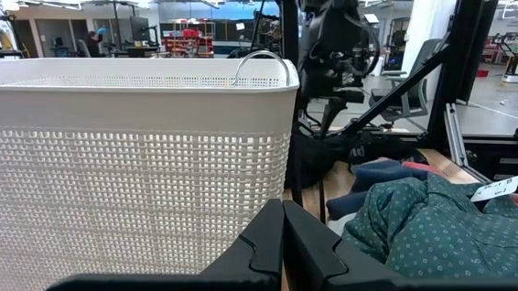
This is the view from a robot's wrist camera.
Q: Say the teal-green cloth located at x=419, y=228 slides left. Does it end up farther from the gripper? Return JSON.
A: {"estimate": false}
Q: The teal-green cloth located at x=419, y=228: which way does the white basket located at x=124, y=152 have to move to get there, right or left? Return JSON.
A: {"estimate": "right"}
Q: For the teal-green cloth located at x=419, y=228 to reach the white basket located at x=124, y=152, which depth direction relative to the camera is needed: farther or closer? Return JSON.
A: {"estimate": "closer"}
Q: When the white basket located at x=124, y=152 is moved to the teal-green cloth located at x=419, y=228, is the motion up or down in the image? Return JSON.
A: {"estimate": "down"}
